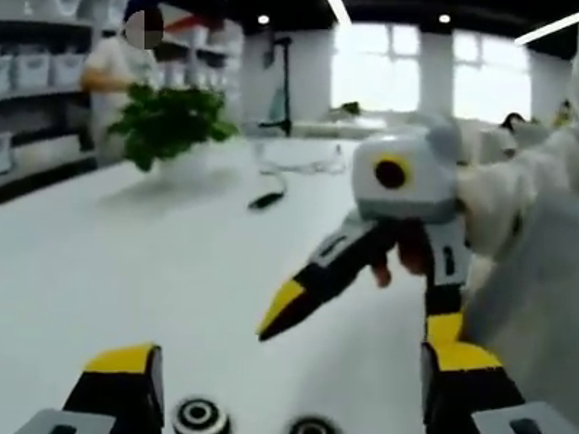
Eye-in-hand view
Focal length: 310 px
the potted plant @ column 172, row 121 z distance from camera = 70 cm
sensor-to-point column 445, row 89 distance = 440 cm
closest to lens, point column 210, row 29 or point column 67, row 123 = point column 67, row 123
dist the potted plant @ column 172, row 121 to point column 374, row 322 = 64 cm
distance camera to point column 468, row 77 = 420 cm
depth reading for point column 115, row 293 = 35 cm
